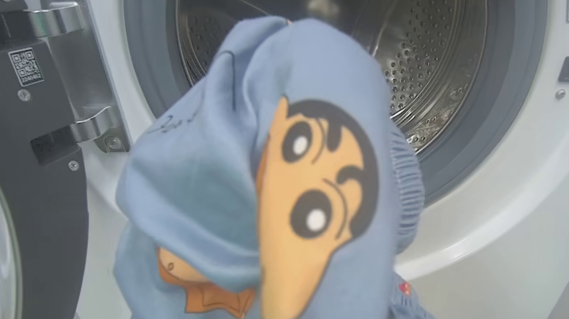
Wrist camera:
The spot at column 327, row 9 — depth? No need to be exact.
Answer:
12 in
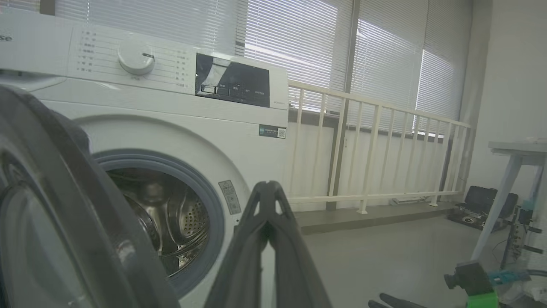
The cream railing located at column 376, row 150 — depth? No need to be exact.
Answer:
73 in
